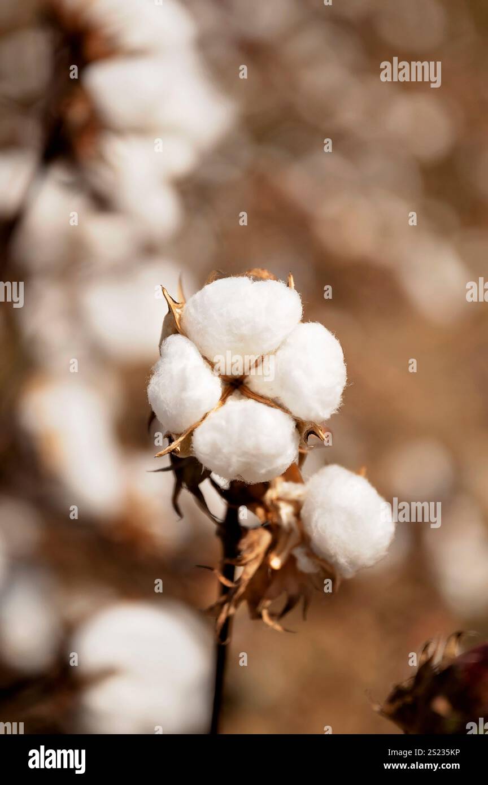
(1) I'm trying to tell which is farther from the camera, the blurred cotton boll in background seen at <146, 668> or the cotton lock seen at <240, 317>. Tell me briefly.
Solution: Looks like the blurred cotton boll in background.
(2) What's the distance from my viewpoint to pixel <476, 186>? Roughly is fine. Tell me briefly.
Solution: Its depth is about 0.62m.
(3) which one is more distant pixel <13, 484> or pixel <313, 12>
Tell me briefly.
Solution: Pixel <313, 12> is deeper.
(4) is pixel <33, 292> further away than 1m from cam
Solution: nope
